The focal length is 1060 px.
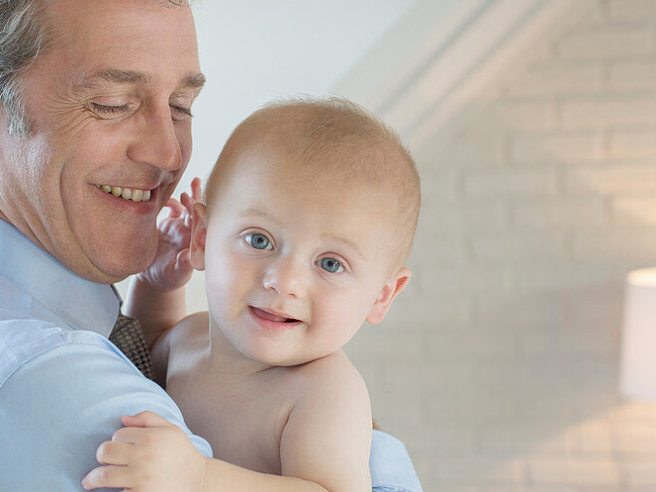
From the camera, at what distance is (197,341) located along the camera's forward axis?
1.19m

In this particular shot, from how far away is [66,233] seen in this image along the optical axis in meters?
1.07

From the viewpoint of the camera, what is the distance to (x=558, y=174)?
3437 mm

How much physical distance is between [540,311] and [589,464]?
0.52 meters

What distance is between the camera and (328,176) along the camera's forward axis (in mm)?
1035

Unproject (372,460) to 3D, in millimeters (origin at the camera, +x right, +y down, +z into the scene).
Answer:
(45, 218, 1076)

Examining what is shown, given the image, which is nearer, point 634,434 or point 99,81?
point 99,81

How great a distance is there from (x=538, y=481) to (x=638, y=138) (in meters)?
1.15

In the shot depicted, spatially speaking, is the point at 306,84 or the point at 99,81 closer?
the point at 99,81

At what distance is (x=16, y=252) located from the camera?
1.03 metres

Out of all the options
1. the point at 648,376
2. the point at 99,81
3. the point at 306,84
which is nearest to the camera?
the point at 99,81

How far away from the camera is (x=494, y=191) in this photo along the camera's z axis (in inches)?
137

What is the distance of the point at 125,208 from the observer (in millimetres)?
1077

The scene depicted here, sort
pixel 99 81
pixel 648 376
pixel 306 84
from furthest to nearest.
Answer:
pixel 648 376, pixel 306 84, pixel 99 81

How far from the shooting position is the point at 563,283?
3447mm

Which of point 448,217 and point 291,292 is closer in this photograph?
point 291,292

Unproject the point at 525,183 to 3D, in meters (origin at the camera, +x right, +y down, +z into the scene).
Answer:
(0.64, -0.20, 3.46)

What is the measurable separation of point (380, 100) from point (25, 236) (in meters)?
0.96

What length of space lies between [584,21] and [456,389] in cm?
125

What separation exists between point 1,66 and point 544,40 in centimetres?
263

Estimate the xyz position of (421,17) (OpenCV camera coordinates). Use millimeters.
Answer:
(152, -372, 1738)

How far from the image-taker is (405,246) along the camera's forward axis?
3.66ft

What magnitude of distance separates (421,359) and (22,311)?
8.92 feet
